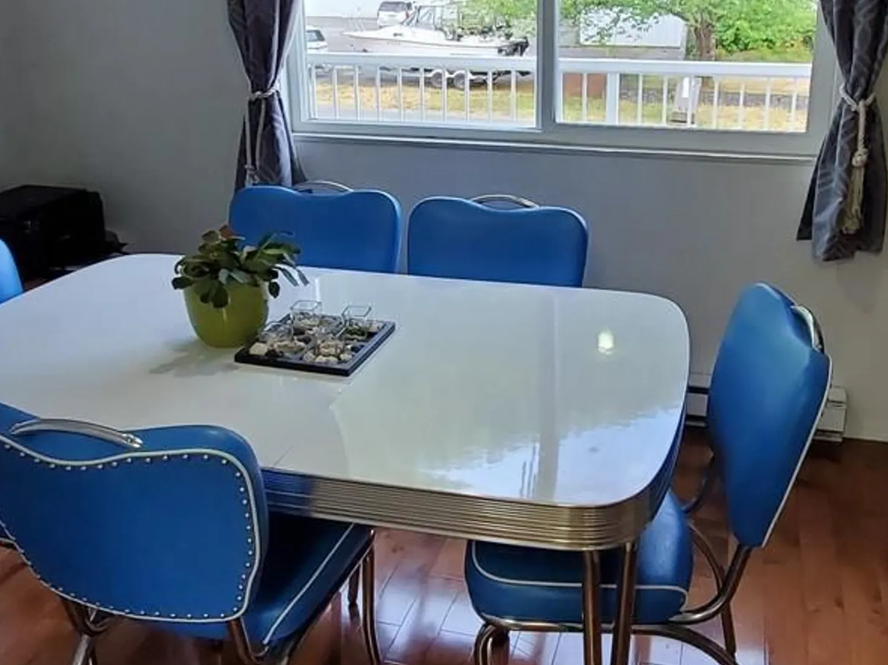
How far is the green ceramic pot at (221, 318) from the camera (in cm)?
179.1
